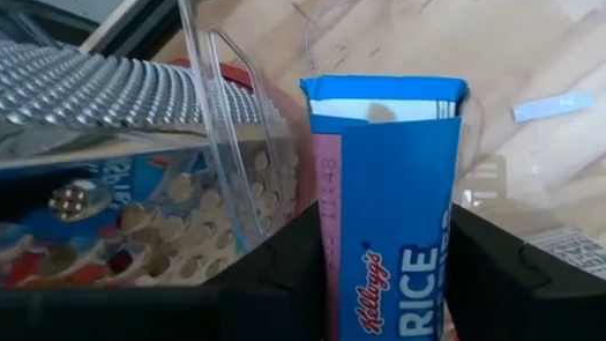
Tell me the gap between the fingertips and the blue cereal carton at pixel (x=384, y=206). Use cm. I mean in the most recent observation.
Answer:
4.4 cm
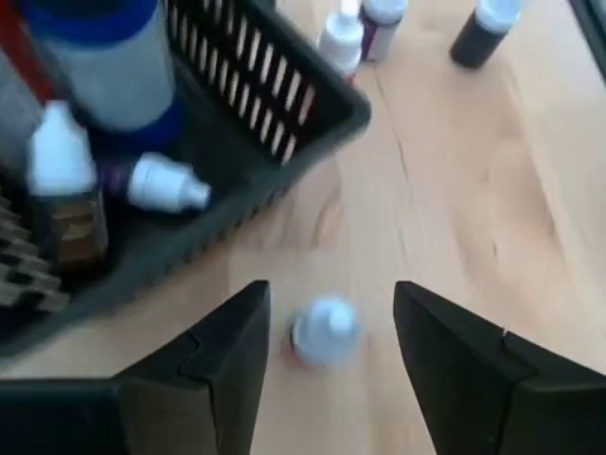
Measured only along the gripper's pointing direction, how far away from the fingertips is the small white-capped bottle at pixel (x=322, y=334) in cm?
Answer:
1.1 cm
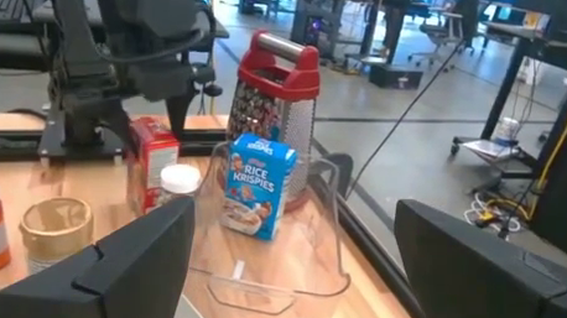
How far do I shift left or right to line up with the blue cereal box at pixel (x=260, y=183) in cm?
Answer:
left by 1.8 cm
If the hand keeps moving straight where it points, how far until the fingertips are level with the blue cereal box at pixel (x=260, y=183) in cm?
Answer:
36.3 cm
